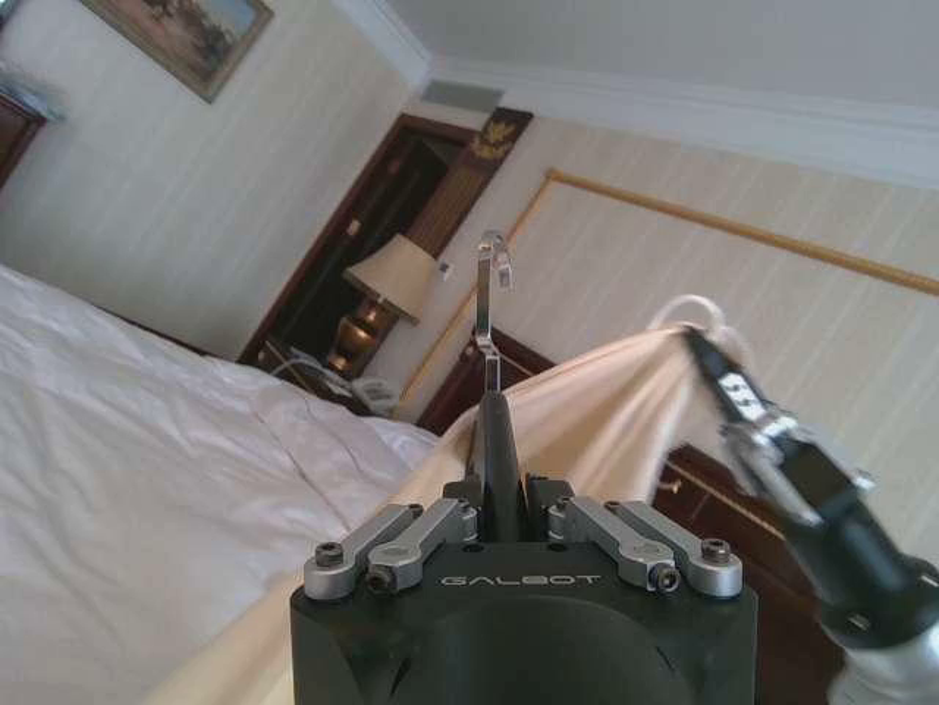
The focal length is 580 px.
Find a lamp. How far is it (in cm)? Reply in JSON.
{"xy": [396, 278], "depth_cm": 270.1}
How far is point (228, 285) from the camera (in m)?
3.651
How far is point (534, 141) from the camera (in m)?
2.988
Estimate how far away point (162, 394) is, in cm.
126.9
